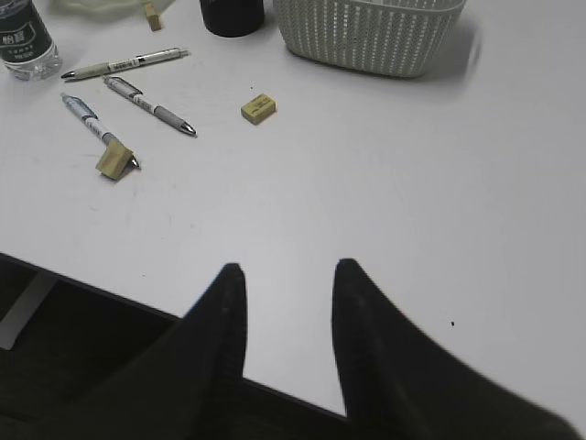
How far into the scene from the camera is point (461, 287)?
13.82 inches

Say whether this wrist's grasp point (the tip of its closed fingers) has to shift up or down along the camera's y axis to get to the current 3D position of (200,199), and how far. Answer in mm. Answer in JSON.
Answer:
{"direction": "up", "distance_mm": 29}

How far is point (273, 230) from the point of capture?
1.270 ft

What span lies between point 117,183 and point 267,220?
0.489ft

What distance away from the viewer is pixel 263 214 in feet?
1.30

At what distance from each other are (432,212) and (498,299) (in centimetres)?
8.8

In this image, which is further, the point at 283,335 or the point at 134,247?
the point at 134,247

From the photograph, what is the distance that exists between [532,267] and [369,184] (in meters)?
0.15

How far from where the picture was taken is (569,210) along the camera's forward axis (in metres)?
0.39

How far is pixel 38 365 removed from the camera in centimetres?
101.2

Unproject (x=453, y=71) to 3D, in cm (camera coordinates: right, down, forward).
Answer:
(17.6, -14.7, 50.1)

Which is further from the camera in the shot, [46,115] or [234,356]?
[46,115]

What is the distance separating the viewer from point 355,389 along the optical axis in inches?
3.73

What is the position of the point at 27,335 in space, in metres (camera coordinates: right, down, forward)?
(-0.619, 0.305, 1.051)

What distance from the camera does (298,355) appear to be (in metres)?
0.33

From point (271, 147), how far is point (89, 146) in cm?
18.2

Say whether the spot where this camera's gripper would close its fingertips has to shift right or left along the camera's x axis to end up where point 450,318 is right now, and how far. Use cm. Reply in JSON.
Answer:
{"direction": "right", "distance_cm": 11.7}

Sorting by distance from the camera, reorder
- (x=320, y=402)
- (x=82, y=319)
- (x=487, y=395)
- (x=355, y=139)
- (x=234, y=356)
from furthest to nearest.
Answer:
(x=82, y=319), (x=355, y=139), (x=320, y=402), (x=234, y=356), (x=487, y=395)

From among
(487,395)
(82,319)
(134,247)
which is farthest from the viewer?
(82,319)

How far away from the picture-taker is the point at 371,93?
48.3 cm

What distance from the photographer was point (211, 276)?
0.36 metres

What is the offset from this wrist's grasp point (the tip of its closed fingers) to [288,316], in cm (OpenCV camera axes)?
(-0.3, 6.1, 22.1)

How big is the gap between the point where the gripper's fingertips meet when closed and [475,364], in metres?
0.25

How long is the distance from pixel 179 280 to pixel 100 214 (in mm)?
104

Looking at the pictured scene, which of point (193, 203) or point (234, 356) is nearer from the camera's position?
point (234, 356)

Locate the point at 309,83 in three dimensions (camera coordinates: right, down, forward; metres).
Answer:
(0.016, -0.132, 0.496)

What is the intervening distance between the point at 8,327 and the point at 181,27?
0.87 m
